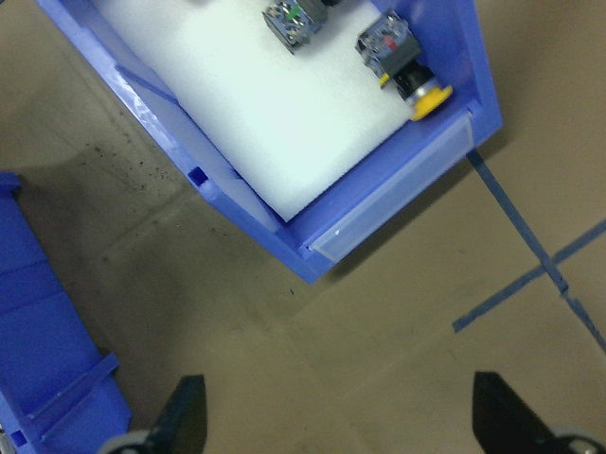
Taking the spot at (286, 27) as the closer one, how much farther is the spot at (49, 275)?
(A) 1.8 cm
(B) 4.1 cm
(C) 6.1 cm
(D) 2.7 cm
C

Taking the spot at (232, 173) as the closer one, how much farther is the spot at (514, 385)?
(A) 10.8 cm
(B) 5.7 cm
B

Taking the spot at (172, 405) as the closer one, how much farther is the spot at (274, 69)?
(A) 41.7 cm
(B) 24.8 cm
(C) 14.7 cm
B

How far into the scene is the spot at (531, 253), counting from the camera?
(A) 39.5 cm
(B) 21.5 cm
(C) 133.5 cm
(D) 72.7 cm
A

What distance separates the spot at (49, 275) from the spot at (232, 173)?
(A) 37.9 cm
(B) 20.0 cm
B

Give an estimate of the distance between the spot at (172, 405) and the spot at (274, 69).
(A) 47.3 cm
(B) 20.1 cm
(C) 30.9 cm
C

